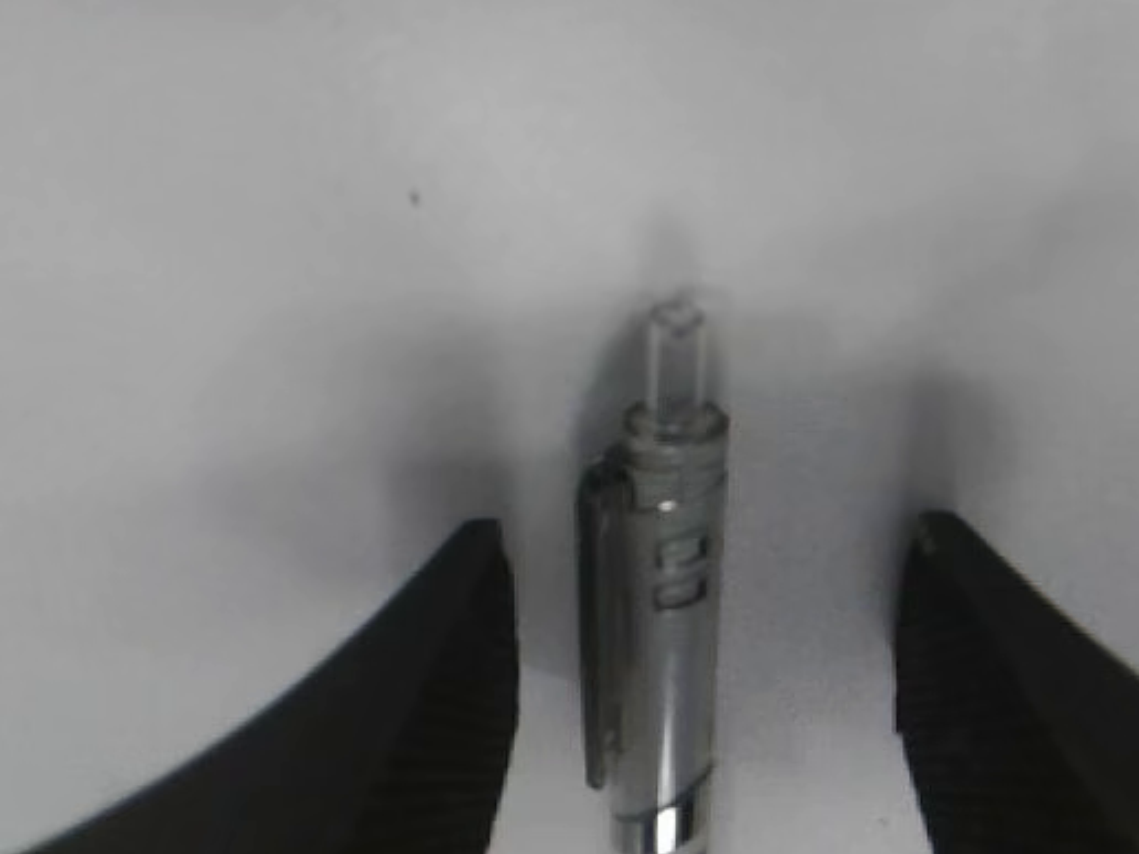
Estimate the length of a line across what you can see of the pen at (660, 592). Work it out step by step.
Real span ≈ 1.5 cm
Opposite edges: (579, 589), (718, 595)
Span in the image = √((718 − 579)² + (595 − 589)²) = 139 px
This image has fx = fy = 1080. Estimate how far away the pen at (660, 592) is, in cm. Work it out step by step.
Distance = focal length × real span ÷ span in the image = 1080 × 1.5 ÷ 139 = 11.7 cm
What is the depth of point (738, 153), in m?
0.106
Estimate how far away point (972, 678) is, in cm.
9.3
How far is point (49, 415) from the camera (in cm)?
12.1
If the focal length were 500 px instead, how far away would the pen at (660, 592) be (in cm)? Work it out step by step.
Distance = focal length × real span ÷ span in the image = 500 × 1.5 ÷ 139 = 5.4 cm
